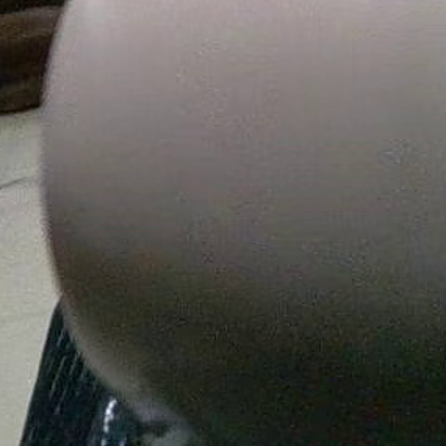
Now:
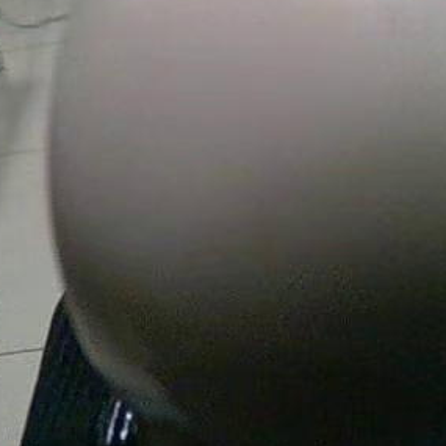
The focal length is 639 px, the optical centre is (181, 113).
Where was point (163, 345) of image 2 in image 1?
on the gripper
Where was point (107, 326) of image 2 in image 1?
on the gripper
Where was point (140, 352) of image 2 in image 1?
on the gripper
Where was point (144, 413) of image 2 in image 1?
on the gripper
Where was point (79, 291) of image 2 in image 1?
on the gripper
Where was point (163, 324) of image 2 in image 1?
on the gripper
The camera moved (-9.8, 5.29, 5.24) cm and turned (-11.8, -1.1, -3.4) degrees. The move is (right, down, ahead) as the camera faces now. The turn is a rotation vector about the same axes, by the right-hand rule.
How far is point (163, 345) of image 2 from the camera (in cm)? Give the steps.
Match in image 1: it moves with the camera, so can't triangulate
Estimated depth: about 7.0 cm
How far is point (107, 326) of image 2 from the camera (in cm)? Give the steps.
Match in image 1: it moves with the camera, so can't triangulate
Estimated depth: about 7.5 cm
